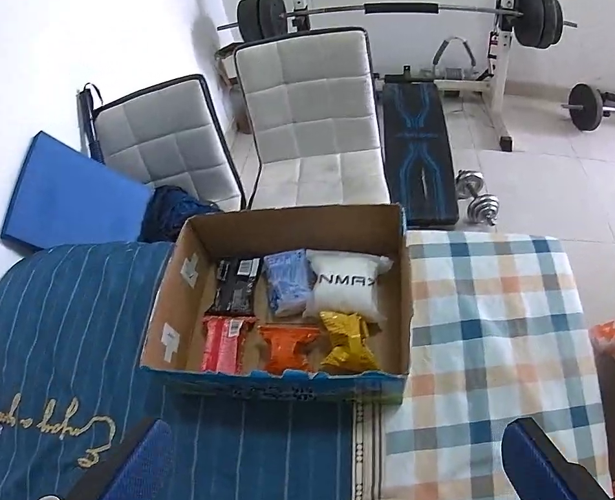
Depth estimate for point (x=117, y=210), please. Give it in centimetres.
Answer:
Around 102.5 centimetres.
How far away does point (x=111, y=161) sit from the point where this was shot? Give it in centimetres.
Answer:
Around 110.3 centimetres.
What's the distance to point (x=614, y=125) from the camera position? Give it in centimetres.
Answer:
Around 185.3 centimetres.
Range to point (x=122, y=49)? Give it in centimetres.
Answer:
Around 116.6 centimetres.
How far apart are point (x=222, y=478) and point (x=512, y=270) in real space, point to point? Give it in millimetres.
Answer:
Around 521 millimetres.
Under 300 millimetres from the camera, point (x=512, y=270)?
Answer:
No.
